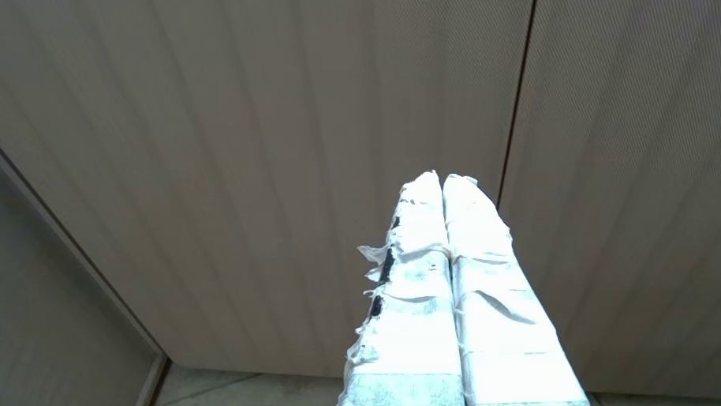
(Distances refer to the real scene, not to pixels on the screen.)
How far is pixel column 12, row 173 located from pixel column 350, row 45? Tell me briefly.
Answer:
Roughly 36.8 cm in a straight line.
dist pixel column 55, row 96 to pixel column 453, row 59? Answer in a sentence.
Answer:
They're about 30.2 cm apart.
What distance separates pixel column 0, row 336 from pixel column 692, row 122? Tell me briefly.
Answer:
Best guess: 64.6 cm.
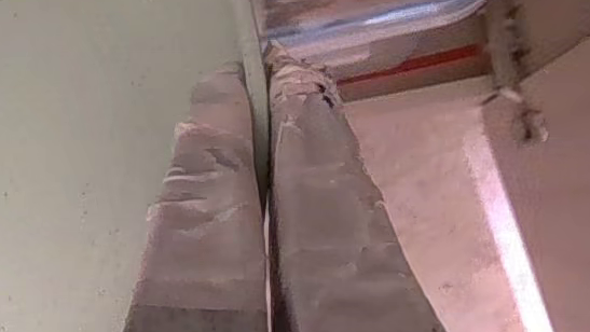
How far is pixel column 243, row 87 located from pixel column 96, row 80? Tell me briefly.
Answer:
Roughly 5.2 cm in a straight line.
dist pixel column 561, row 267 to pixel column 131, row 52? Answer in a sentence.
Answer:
They're about 46.0 cm apart.
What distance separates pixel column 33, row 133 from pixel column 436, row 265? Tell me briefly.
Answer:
Best guess: 55.8 cm.
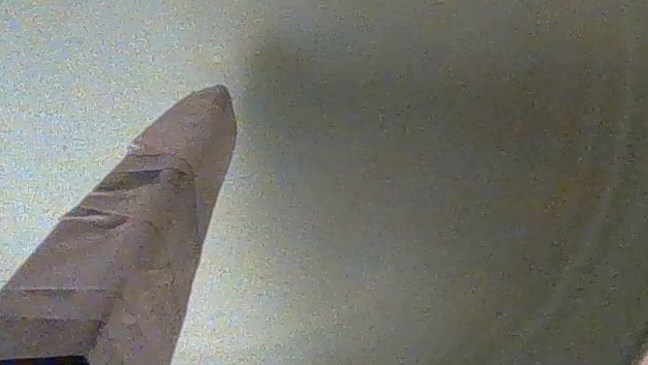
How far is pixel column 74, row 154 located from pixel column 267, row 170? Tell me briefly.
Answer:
Roughly 4.2 cm in a straight line.
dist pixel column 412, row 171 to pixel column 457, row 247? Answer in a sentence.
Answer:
They're about 2.0 cm apart.
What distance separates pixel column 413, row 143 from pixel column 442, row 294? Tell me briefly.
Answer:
Best guess: 3.4 cm.
